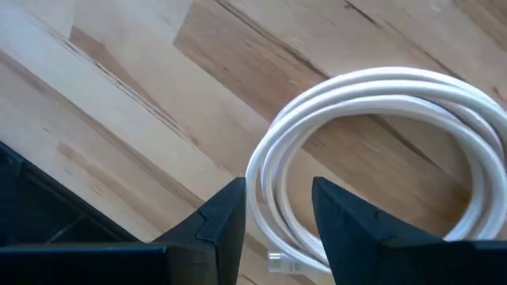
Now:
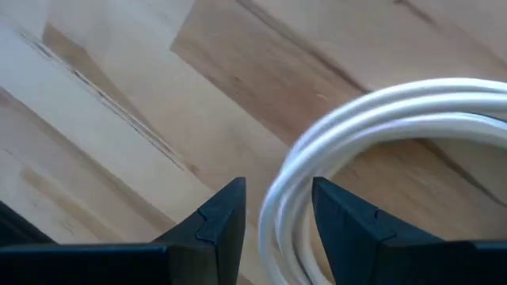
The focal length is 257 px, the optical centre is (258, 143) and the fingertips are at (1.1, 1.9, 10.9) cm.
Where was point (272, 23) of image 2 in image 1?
[251, 23]
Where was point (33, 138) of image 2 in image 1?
[66, 119]
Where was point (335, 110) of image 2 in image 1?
[304, 92]
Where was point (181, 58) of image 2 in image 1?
[181, 52]
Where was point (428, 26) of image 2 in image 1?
[372, 25]
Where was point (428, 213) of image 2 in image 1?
[380, 174]
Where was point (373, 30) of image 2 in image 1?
[330, 28]
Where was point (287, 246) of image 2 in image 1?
[270, 200]
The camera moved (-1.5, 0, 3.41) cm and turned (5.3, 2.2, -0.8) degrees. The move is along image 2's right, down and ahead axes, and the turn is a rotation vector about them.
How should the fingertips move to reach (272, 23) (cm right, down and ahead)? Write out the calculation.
In image 1: (251, 23)
Lens distortion: small
Corrected for the turn = (251, 23) rotated by (-5.3, -2.2, 0.8) degrees = (243, 51)
Shift in x = 243 − 272 = -29 px
Pixels from centre = 243 − 258 = -15 px
Depth = (focal length × move right − pixels from centre × move ahead) / shift = (257 × (-1.5) − (-15) × 3.41) / (-29) = (-385.5 − (-51.15)) / (-29) = -334.35 / (-29) = 11.5 cm
Right of the camera = (x − centre x) × depth / focal length = (272 − 258) × 11.5 / 257 = 0.6 cm
Down from the camera = (y − centre y) × depth / focal length = (23 − 143) × 11.5 / 257 = -5.4 cm
Offset = (right, down, depth) − fingertips = (0.6, -5.4, 11.5) − (1.1, 1.9, 10.9) = (-0.5, -7.3, 0.6) cm
Between the fingers? no
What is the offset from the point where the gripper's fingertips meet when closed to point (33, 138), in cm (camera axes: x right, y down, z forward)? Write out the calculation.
In image 1: (66, 119)
Lens distortion: small
Corrected for the turn = (66, 119) rotated by (-5.3, -2.2, 0.8) degrees = (51, 140)
Shift in x = 51 − 33 = 18 px
Pixels from centre = 51 − 258 = -207 px
Depth = (focal length × move right − pixels from centre × move ahead) / shift = (257 × (-1.5) − (-207) × 3.41) / 18 = (-385.5 − (-705.87)) / 18 = 320.37 / 18 = 17.8 cm
Right of the camera ≈ -15.8 cm
Down from the camera ≈ -0.3 cm
Offset = (right, down, depth) − fingertips = (-15.8, -0.3, 17.8) − (1.1, 1.9, 10.9) = (-16.9, -2.2, 6.9) cm
Between the fingers? no
